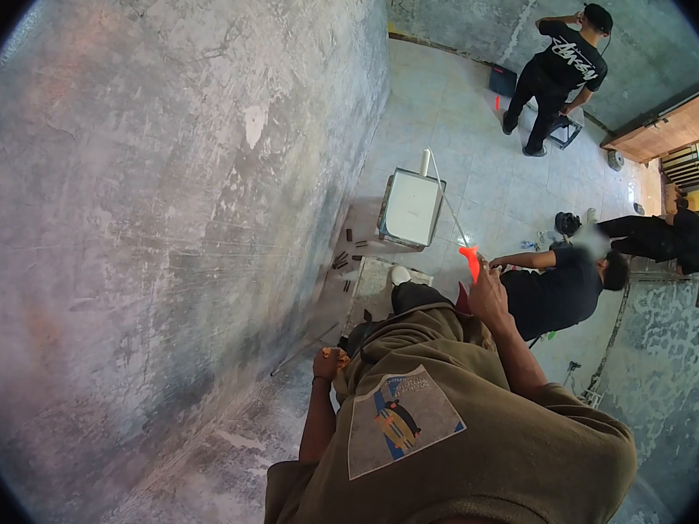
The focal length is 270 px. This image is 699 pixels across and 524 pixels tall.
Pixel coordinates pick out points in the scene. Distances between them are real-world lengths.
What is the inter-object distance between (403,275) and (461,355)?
93.8cm

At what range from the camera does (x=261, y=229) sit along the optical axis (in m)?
0.878

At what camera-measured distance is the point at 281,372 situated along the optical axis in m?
1.495

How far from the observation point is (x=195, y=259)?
58.1 cm

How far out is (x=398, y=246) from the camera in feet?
6.835

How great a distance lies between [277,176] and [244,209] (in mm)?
192

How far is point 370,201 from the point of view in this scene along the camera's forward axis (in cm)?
212.3

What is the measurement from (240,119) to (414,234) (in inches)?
40.82

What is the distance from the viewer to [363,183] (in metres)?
2.075

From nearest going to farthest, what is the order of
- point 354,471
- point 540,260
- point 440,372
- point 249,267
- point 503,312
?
1. point 354,471
2. point 440,372
3. point 503,312
4. point 249,267
5. point 540,260

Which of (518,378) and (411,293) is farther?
(411,293)

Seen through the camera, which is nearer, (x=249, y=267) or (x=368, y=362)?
(x=368, y=362)

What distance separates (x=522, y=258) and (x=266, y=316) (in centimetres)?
120.5

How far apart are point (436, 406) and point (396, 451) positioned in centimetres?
6.8

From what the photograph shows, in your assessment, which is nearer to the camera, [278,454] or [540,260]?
[278,454]

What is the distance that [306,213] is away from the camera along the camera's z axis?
1253mm

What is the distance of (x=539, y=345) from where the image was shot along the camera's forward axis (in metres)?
1.944

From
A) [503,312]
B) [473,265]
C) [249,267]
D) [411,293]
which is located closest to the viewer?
[503,312]

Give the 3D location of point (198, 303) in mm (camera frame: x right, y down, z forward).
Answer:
(-406, 111, 634)

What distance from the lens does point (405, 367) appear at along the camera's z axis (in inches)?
14.94

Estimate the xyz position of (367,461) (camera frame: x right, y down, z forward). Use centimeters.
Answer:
(1.6, 19.7, 21.2)

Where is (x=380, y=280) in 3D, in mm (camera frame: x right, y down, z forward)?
(159, 94, 1363)

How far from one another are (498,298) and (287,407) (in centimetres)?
116.9
